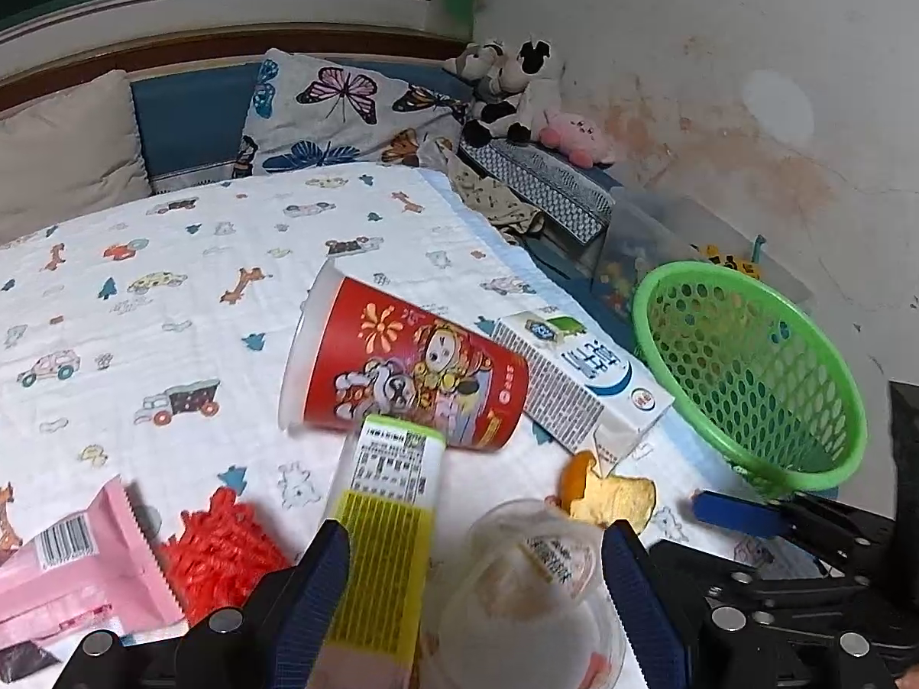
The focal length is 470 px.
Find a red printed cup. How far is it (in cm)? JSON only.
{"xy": [365, 352], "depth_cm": 20.4}
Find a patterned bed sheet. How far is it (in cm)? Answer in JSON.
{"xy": [161, 276], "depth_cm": 30.7}
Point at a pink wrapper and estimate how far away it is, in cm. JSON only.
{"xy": [85, 573], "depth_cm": 13.7}
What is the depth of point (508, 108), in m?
1.143
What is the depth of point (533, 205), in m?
1.108
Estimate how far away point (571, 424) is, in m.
0.265
